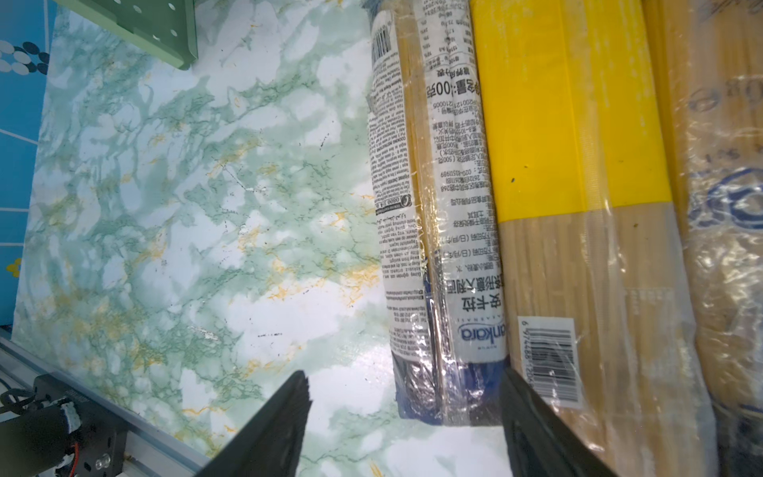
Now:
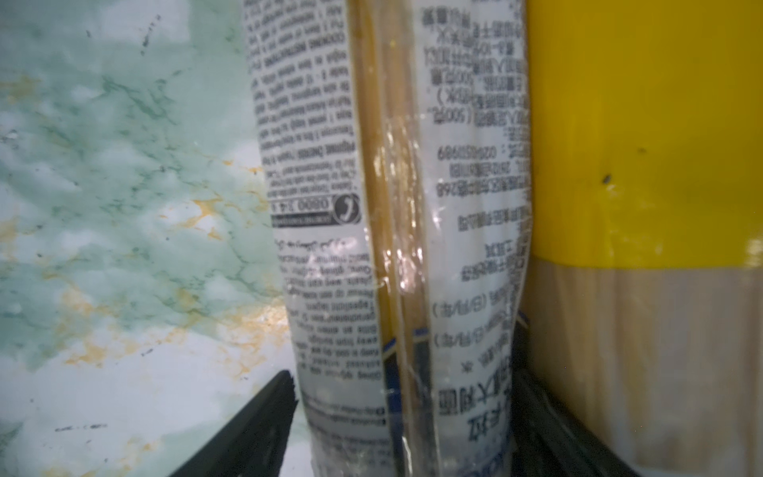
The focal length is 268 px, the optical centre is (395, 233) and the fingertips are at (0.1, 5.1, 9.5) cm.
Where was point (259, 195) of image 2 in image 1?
[365, 208]
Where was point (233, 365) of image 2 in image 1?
[346, 299]
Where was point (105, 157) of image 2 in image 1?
[299, 195]
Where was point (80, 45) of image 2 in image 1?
[296, 149]
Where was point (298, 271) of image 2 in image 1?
[386, 231]
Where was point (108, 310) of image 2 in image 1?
[291, 269]
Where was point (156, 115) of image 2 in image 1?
[322, 175]
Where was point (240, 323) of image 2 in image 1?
[351, 275]
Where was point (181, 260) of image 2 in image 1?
[326, 242]
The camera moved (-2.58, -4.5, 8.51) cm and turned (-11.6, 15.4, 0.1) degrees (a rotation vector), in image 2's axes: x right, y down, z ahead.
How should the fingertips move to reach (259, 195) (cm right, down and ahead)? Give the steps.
Same point in image 1: (365, 208)
Lens distortion: small
Corrected for the turn = (365, 208) rotated by (11.6, -15.4, -0.1) degrees = (284, 147)
Disparity in y = 147 - 195 = -48 px
Pixels from centre = 147 - 233 = -86 px
Depth = (focal length * move down - pixels from centre * move ahead) / disparity = (268 * (-4.5) - (-86) * 8.51) / (-48) = (-1206 - (-731.86)) / (-48) = -474.14 / (-48) = 9.9 cm
Right of the camera = (x - centre x) * depth / focal length = (259 - 395) * 9.9 / 268 = -5.0 cm
Down from the camera = (y - centre y) * depth / focal length = (195 - 233) * 9.9 / 268 = -1.4 cm
From the fingertips = (right, down, depth) - fingertips = (-5.0, -1.4, 9.9) - (0.1, 5.1, 9.5) = (-5.1, -6.5, 0.4) cm
Between the fingers? no
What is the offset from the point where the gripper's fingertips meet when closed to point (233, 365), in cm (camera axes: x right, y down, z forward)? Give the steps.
Same point in image 1: (346, 299)
Lens distortion: small
Corrected for the turn = (346, 299) rotated by (11.6, -15.4, -0.1) degrees = (268, 247)
Disparity in y = 247 - 365 = -118 px
Pixels from centre = 247 - 233 = 14 px
Depth = (focal length * move down - pixels from centre * move ahead) / disparity = (268 * (-4.5) - 14 * 8.51) / (-118) = (-1206 - 119.14) / (-118) = -1325.14 / (-118) = 11.2 cm
Right of the camera ~ -6.8 cm
Down from the camera ~ 5.2 cm
From the fingertips = (right, down, depth) - fingertips = (-6.8, 5.2, 11.2) - (0.1, 5.1, 9.5) = (-6.9, 0.1, 1.7) cm
Between the fingers? no
